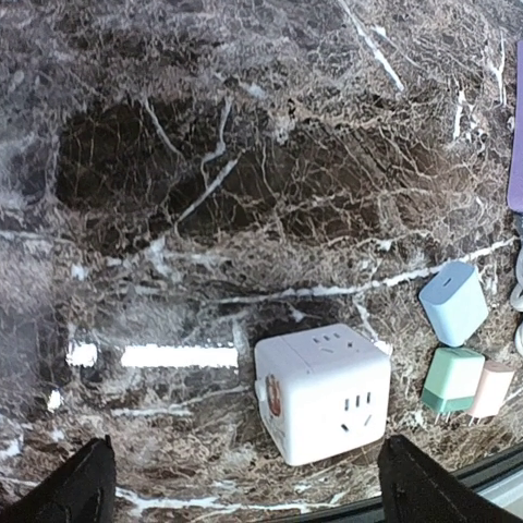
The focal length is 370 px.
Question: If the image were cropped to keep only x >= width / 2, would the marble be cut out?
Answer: Yes

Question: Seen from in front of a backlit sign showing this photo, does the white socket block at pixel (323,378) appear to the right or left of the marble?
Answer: Right

